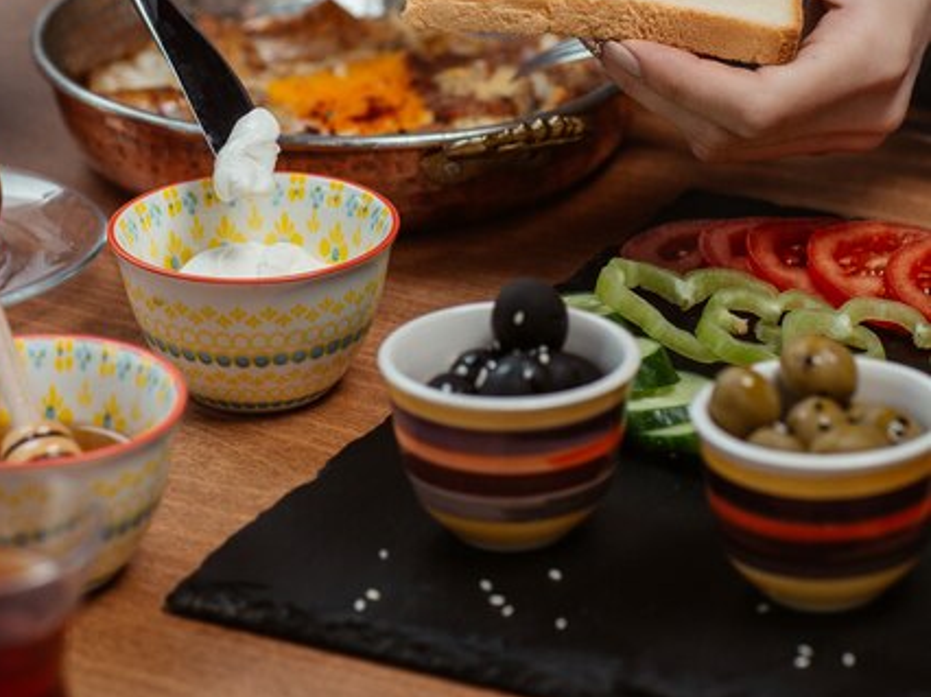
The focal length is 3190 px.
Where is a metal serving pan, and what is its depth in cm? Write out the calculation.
Position in the image: (357, 158)
Endpoints: (38, 22), (623, 123)
Size in the image = √((623 − 38)² + (123 − 22)²) = 594 px
Actual size ≈ 20.6 cm
Depth = focal length × actual size ÷ size in the image = 3190 × 20.6 ÷ 594 = 110.6 cm
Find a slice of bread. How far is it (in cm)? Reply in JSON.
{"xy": [617, 16], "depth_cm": 102.0}
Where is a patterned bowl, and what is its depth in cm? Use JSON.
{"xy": [64, 394], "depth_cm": 89.8}
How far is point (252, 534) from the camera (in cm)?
89.5
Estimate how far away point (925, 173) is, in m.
1.134
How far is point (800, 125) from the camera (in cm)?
103.1
